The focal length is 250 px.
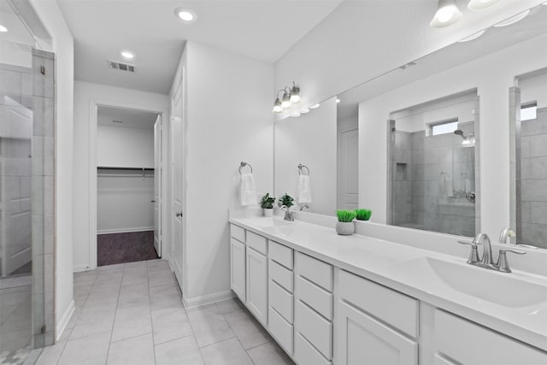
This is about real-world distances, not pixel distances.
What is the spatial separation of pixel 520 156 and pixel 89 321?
3.18m

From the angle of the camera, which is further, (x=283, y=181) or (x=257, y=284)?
(x=283, y=181)

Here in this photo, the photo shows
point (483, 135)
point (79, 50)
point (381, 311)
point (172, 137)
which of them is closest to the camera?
point (381, 311)

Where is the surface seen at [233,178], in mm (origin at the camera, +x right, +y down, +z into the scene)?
(-425, -46, 2682)

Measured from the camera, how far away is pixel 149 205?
20.5ft

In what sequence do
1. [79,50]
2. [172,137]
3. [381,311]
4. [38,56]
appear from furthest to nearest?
[172,137], [79,50], [38,56], [381,311]

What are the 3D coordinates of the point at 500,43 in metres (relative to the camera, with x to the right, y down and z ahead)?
(1.04, -0.64, 1.14)

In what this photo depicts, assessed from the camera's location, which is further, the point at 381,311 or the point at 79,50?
the point at 79,50

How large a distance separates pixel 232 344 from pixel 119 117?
493cm

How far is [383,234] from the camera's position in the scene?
1668mm

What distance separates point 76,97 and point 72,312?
272 centimetres

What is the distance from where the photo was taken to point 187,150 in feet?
8.05

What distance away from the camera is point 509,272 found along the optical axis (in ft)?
3.30

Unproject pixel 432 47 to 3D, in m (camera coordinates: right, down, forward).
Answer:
(0.89, -0.75, 1.40)

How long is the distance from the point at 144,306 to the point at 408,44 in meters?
3.09

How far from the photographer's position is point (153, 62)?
115 inches

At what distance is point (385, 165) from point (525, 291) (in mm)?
962

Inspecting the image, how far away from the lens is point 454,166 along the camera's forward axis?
1.33 meters

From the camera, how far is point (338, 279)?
1.23m

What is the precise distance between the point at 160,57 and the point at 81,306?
2712mm

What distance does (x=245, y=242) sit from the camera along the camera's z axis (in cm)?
224

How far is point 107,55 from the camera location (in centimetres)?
276

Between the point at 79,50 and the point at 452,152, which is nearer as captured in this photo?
the point at 452,152
